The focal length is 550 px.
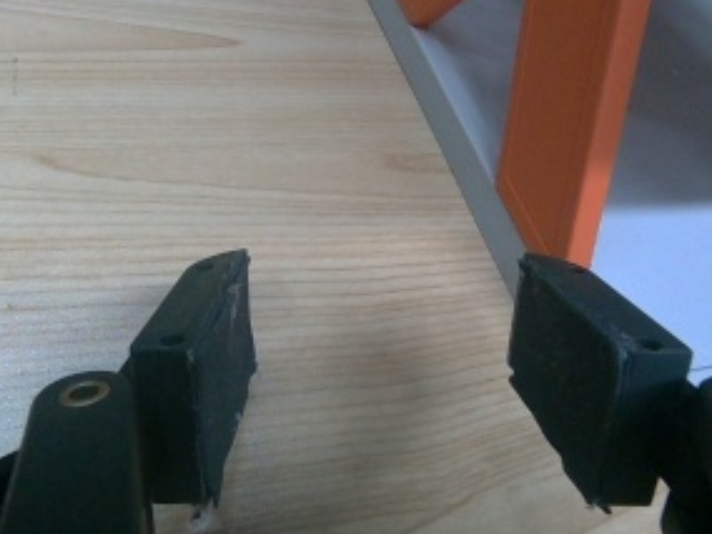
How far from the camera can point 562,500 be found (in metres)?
0.115

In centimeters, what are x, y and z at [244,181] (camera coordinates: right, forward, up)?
(-2.9, 14.0, 2.2)

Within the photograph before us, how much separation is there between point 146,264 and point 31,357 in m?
0.030

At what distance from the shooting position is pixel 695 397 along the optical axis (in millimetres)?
68

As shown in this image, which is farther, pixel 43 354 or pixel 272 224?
pixel 272 224

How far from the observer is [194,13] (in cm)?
17.5

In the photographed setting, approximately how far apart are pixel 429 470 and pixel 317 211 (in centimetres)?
6.8

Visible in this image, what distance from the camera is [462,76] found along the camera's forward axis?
0.583 ft

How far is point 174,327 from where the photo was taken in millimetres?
71

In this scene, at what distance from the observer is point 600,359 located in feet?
0.243

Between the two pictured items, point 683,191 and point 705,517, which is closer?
point 705,517

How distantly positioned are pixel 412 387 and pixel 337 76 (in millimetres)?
106

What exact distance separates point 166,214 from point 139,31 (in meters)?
0.071

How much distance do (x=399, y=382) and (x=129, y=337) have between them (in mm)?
58

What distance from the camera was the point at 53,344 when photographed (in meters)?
0.103

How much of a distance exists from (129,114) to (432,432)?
111mm

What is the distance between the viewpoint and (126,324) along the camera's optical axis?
0.358 feet

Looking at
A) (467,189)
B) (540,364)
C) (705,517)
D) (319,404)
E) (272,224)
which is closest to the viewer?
(705,517)

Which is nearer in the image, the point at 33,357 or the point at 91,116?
the point at 33,357

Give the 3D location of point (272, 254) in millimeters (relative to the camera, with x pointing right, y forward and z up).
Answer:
(-20, 129, 3)

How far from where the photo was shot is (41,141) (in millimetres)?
129

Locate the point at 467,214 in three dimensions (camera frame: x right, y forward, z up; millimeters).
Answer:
(31, 156, 15)

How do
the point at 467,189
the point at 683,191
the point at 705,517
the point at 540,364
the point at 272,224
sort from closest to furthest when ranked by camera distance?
the point at 705,517, the point at 540,364, the point at 272,224, the point at 467,189, the point at 683,191
